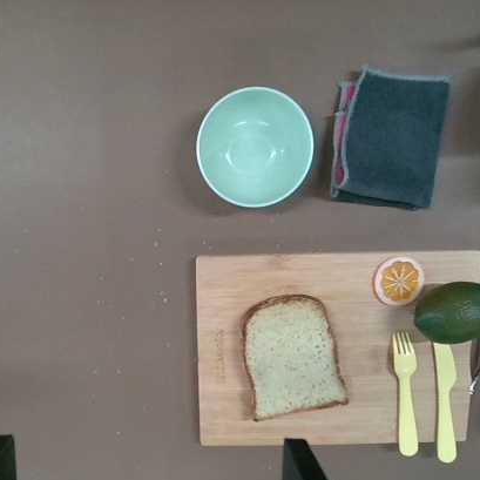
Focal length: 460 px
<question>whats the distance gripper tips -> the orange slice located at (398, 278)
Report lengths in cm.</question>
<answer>About 44.2 centimeters.</answer>
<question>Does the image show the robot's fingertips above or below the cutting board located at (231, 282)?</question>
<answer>The robot's fingertips appear below the cutting board located at (231, 282) in the image.</answer>
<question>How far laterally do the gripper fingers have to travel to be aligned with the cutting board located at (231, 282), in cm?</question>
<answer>Close to 7.0 centimeters right.</answer>
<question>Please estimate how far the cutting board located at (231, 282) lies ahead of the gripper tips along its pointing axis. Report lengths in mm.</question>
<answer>Estimated 370 millimeters.</answer>
